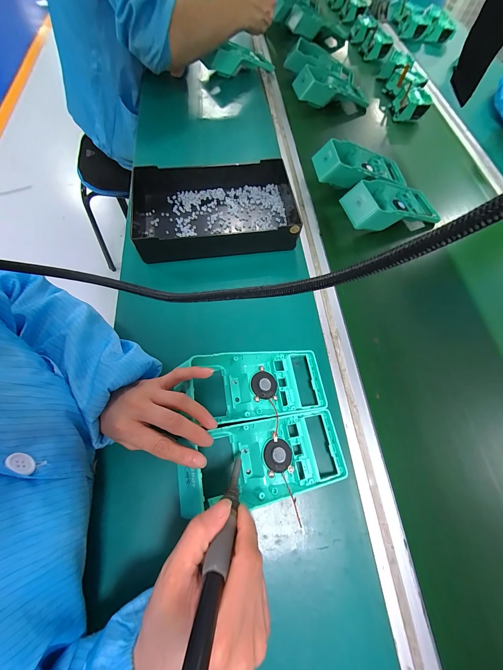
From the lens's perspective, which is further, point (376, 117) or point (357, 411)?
point (376, 117)

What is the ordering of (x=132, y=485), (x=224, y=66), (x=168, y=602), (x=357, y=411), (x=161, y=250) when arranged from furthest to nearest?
(x=224, y=66), (x=161, y=250), (x=357, y=411), (x=132, y=485), (x=168, y=602)

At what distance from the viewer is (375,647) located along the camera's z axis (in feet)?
0.797

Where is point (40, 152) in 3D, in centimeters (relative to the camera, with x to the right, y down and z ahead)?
(-104.4, -90.3, 123.8)

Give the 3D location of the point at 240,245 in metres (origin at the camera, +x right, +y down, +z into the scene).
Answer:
(-0.018, -0.145, 0.402)

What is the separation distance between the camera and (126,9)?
0.443 meters

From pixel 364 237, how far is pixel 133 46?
575 millimetres

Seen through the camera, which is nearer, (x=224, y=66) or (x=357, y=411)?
(x=357, y=411)

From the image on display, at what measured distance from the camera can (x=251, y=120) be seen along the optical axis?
1.886ft

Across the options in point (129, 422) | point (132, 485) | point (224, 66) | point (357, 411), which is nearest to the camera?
point (129, 422)

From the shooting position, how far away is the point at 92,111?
68.1 cm

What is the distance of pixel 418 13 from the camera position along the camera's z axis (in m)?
0.823

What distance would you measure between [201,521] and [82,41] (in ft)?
3.293

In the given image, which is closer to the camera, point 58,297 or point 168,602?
point 168,602

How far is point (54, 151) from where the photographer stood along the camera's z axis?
1.248m

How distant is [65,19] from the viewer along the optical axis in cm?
57.8

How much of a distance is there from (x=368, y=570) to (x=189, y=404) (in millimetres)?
259

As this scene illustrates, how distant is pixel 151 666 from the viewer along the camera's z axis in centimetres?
16.3

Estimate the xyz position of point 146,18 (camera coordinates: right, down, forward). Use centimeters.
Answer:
(-19.3, -58.4, 46.1)

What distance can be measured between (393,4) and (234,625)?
1549 millimetres

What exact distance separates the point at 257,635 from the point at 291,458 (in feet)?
0.487

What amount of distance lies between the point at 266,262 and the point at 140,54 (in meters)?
0.496

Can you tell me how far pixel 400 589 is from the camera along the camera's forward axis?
0.260 metres
